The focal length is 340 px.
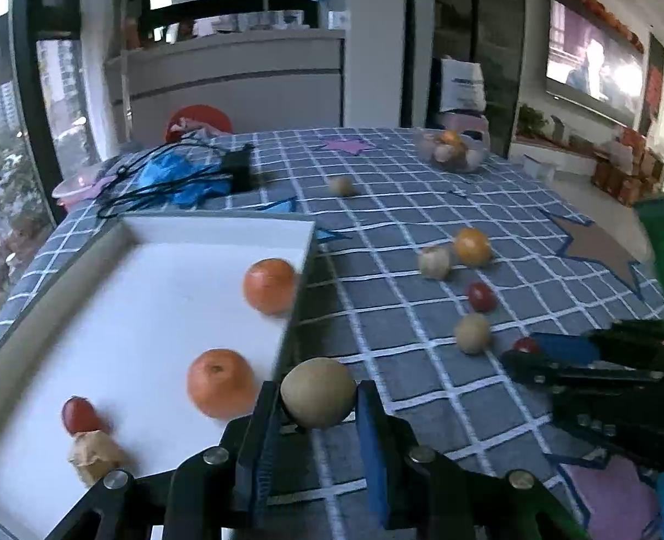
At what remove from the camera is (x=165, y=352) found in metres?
0.196

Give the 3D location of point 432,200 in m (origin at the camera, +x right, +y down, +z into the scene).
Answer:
(0.124, -0.088, 0.401)

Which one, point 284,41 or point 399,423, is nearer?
point 399,423

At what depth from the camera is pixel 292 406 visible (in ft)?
0.340

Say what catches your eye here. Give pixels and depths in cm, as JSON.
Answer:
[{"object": "white tray", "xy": [117, 284], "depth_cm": 25.4}, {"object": "papery husked fruit", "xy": [96, 457], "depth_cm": 11.1}, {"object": "brown kiwi-like fruit", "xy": [318, 392], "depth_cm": 10.5}, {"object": "small red fruit", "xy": [79, 415], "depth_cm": 13.1}]

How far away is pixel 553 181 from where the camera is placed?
2.296 metres

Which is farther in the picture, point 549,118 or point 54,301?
point 549,118

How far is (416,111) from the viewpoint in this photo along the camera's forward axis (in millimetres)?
1587

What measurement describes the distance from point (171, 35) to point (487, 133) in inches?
75.86

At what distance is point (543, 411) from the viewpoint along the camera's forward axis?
169mm

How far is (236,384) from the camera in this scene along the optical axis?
0.506ft

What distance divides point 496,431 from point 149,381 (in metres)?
0.210

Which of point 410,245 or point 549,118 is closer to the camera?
point 410,245

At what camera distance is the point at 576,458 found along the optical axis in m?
0.138

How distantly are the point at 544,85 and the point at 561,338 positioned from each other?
2967 mm

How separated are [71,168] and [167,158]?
1.190 meters

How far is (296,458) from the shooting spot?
149 millimetres

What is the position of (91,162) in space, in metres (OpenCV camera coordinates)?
(-1.255, -0.614, 1.393)
